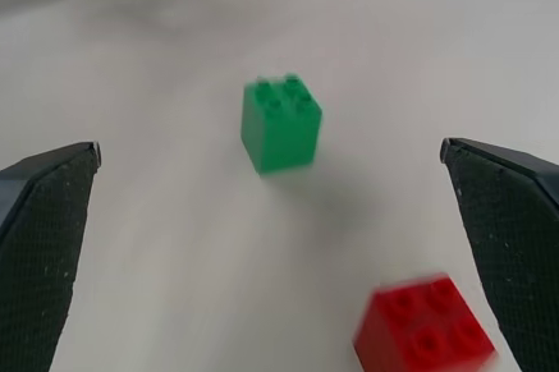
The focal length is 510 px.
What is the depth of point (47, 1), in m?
0.392
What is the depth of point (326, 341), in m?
0.199
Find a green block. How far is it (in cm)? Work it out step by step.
Position in the image: (280, 113)
Endpoints: (275, 80), (287, 167)
Size in pixels = √((287 - 275)² + (167 - 80)²) = 88 px
Actual size ≈ 4.7 cm
Distance from the camera = focal length × actual size / size in pixels = 510 × 4.7 / 88 = 27.2 cm
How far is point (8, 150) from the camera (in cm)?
27.1
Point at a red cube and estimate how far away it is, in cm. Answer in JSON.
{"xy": [424, 348], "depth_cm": 16.3}
